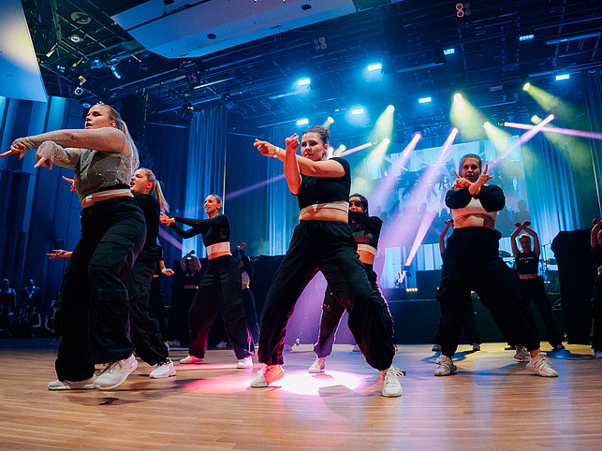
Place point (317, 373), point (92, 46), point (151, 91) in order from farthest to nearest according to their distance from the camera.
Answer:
point (151, 91)
point (92, 46)
point (317, 373)

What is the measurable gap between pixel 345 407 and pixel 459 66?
12188 millimetres

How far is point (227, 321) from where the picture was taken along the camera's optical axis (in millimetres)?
4575

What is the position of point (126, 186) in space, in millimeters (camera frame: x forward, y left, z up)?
(2750, 1191, 266)

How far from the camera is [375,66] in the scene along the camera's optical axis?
38.1 ft

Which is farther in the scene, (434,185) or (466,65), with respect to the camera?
(434,185)

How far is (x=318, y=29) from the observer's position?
34.0 feet

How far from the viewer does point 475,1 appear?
939 cm

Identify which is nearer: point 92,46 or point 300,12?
point 300,12

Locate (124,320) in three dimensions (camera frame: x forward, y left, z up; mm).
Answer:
(2401, 1051, -567)

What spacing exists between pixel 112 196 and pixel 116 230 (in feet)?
0.82

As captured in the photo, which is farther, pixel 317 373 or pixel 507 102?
pixel 507 102

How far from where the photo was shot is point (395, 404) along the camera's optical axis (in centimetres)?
211

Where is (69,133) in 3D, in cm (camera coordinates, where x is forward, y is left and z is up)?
(233, 134, 53)

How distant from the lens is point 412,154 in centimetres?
1506

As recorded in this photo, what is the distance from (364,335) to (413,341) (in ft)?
21.1

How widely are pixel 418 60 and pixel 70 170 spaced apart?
1142 cm

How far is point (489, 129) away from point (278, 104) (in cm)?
757

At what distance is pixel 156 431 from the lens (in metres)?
1.54

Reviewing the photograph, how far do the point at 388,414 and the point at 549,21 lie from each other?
37.3 ft

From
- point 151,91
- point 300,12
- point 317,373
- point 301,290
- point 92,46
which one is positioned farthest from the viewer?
point 151,91

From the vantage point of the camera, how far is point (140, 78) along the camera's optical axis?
12.1m

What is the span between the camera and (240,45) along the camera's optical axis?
1112 centimetres
